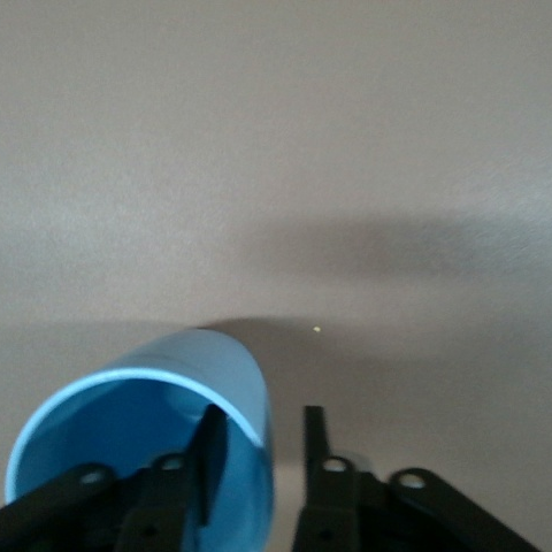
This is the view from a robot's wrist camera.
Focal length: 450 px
Depth-wise, along the approach, the light-blue cup at 140,442 lies in front of the fingers by 2.8 cm.
To line the gripper up with the light-blue cup at 140,442, it needs to move 5.6 cm left.
